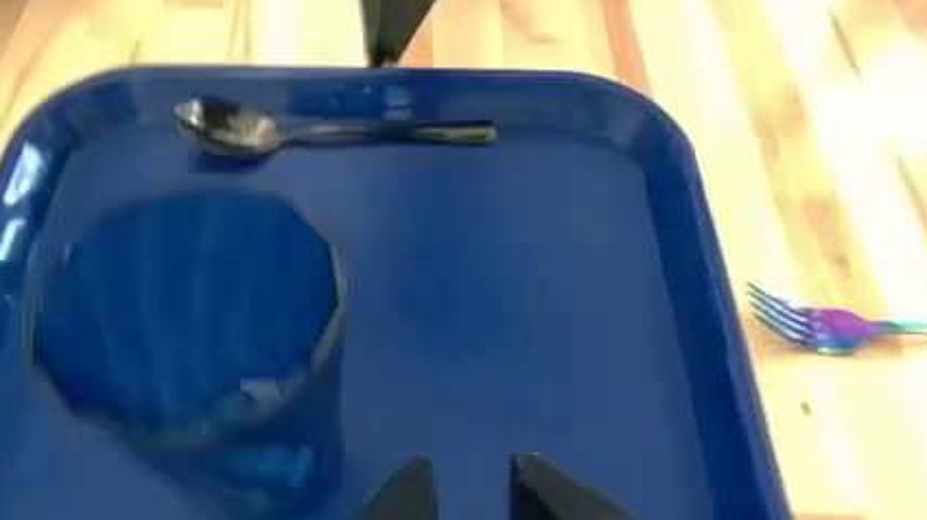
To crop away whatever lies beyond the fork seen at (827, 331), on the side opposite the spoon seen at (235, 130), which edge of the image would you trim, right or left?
right
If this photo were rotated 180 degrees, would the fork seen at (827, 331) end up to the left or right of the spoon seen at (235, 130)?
left
